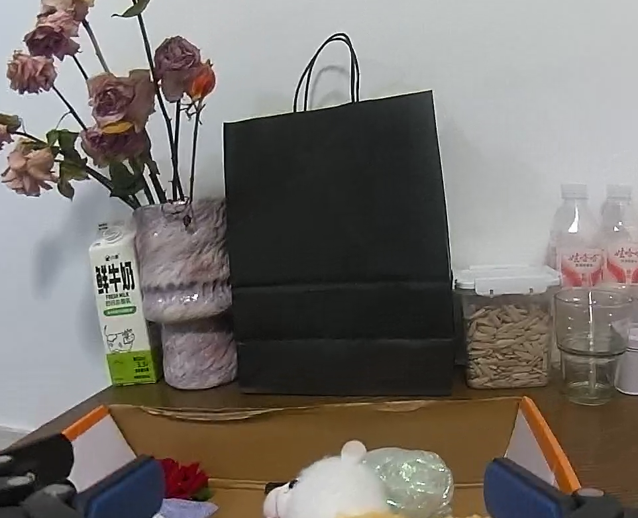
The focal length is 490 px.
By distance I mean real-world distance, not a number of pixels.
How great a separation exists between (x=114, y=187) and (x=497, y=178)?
48.4 centimetres

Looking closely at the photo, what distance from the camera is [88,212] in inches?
30.29

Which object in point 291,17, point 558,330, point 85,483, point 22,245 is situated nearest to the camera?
point 85,483

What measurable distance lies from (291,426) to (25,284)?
739mm

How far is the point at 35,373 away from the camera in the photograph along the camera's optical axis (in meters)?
0.85

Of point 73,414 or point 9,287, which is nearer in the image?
point 73,414

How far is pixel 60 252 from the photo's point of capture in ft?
2.61

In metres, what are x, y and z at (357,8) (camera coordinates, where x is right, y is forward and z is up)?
(0.050, 0.614, 0.346)

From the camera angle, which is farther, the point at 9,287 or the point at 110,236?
the point at 9,287

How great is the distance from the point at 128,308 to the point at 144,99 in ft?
0.95

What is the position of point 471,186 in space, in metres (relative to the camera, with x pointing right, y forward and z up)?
(0.191, 0.603, 0.096)

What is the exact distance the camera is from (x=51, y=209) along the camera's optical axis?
79.4 centimetres

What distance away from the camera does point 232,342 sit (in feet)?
2.08

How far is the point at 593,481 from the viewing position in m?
0.30

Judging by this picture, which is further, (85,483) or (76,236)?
(76,236)

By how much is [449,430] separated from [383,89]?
45.6cm

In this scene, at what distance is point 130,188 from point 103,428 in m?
0.34

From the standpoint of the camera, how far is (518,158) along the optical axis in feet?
1.91

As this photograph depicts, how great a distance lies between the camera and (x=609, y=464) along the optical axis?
1.049 feet

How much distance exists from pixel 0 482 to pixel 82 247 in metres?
0.76

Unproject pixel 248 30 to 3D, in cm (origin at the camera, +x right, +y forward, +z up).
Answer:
(-10.0, 65.9, 33.6)

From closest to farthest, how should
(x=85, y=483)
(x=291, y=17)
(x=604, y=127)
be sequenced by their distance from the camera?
(x=85, y=483) → (x=604, y=127) → (x=291, y=17)

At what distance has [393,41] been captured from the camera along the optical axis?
23.94 inches
